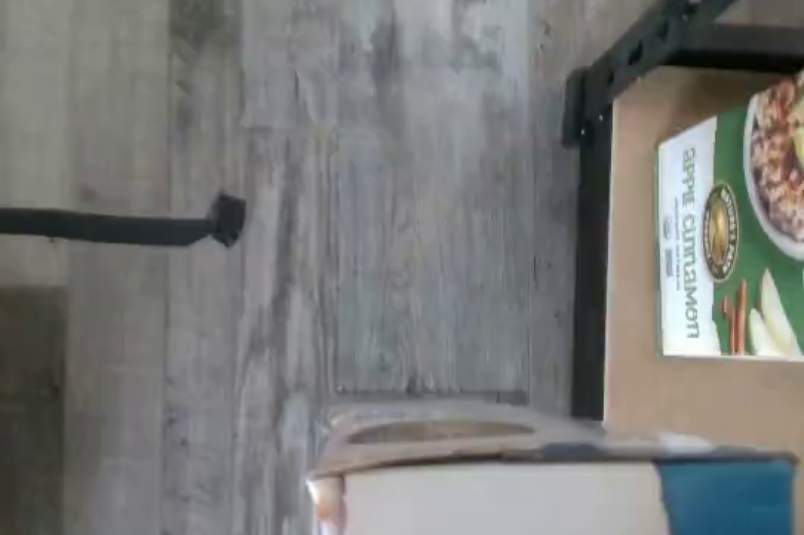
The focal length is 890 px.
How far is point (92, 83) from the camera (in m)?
0.613
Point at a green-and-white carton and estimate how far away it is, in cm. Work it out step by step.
Location: (729, 231)
Opposite edges: (729, 111), (729, 354)
Size in pixels = 354 - 111 = 243 px
Real size ~ 12.0 cm
Distance from the camera = focal length * real size / size in pixels = 890 * 12.0 / 243 = 44.0 cm
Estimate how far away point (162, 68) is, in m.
0.614
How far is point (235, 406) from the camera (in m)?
0.606
